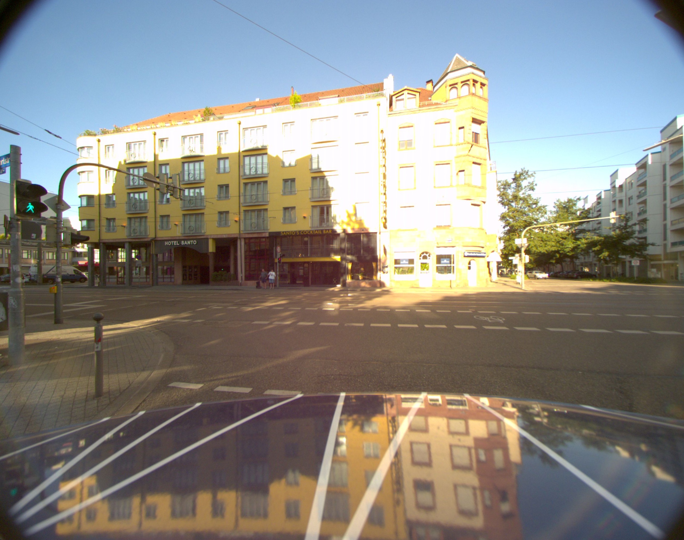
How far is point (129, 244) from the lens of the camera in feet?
87.3

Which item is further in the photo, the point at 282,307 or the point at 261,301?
the point at 261,301

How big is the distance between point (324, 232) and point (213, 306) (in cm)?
1285

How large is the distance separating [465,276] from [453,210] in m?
5.72

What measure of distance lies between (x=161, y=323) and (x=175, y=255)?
25.4 metres

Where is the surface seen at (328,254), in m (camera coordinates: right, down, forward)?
(-1.38, -1.74, 22.29)

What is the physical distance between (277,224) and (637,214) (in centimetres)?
5499

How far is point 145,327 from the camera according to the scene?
725 cm

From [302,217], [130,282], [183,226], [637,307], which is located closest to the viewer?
[637,307]

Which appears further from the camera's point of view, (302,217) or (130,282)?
(130,282)

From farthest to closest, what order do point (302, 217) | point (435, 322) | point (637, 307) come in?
point (302, 217) > point (637, 307) > point (435, 322)

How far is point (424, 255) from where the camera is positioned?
834 inches

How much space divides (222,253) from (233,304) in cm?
2638

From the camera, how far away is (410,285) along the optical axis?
2099 cm

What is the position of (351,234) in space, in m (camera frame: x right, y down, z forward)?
(0.77, -3.48, 22.13)

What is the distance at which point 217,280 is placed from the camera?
24.5 m

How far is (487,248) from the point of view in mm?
23441

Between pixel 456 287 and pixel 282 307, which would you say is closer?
pixel 282 307

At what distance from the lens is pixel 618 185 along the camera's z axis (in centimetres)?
4458

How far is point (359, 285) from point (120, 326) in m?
16.6

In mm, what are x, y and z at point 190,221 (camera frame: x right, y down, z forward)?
(-16040, -5310, 25146)

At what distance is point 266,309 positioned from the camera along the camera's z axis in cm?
1020

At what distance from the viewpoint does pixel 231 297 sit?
604 inches
